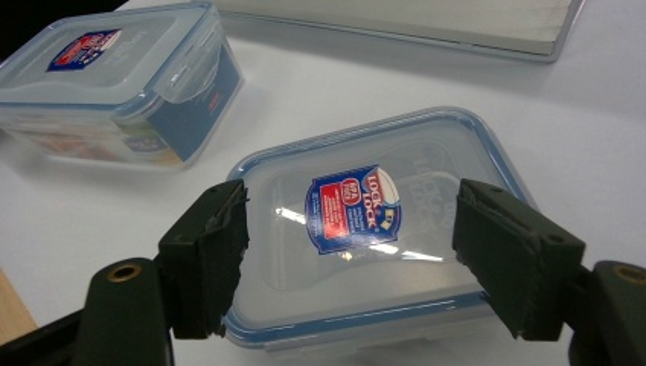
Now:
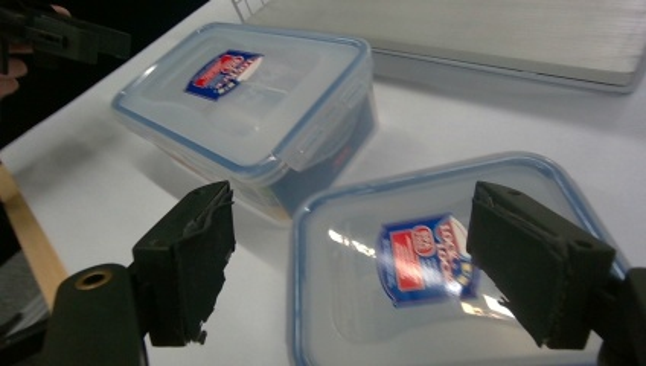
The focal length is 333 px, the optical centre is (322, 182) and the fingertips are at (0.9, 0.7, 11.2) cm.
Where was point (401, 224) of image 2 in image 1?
[331, 178]
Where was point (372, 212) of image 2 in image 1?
[304, 169]
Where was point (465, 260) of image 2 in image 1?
[388, 206]
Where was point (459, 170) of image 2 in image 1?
[389, 125]
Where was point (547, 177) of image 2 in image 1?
[469, 129]
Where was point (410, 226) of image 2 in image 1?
[339, 179]
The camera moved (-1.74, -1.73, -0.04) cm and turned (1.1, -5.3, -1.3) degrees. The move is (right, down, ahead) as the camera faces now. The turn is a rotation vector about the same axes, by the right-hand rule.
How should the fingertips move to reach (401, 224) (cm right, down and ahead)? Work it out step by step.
Match in image 1: (331, 178)
Lens distortion: small
Without the rotation = (331, 178) rotated by (-1.1, 5.3, 1.3) degrees = (362, 185)
Disparity in x = 362 - 401 = -39 px
Pixels from centre = 362 - 322 = 40 px
Depth = (focal length * move right - pixels from centre * move ahead) / disparity = (333 * (-1.74) - 40 * (-0.04)) / (-39) = (-579.42 - (-1.6)) / (-39) = -577.82 / (-39) = 14.8 cm
Right of the camera = (x - centre x) * depth / focal length = (401 - 322) * 14.8 / 333 = 3.5 cm
Down from the camera = (y - centre y) * depth / focal length = (224 - 182) * 14.8 / 333 = 1.9 cm
Offset = (right, down, depth) - fingertips = (3.5, 1.9, 14.8) - (0.9, 0.7, 11.2) = (2.6, 1.2, 3.6) cm
If I closed now, would that point be between the fingertips? no
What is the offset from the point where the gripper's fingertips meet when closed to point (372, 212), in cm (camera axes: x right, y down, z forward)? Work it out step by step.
Match in image 1: (304, 169)
Lens distortion: small
Without the rotation = (304, 169) rotated by (-1.1, 5.3, 1.3) degrees = (335, 175)
Disparity in x = 335 - 372 = -37 px
Pixels from centre = 335 - 322 = 13 px
Depth = (focal length * move right - pixels from centre * move ahead) / disparity = (333 * (-1.74) - 13 * (-0.04)) / (-37) = (-579.42 - (-0.52)) / (-37) = -578.9 / (-37) = 15.6 cm
Right of the camera = (x - centre x) * depth / focal length = (372 - 322) * 15.6 / 333 = 2.3 cm
Down from the camera = (y - centre y) * depth / focal length = (212 - 182) * 15.6 / 333 = 1.4 cm
Offset = (right, down, depth) - fingertips = (2.3, 1.4, 15.6) - (0.9, 0.7, 11.2) = (1.4, 0.7, 4.4) cm
If I closed now, would that point be between the fingertips? no
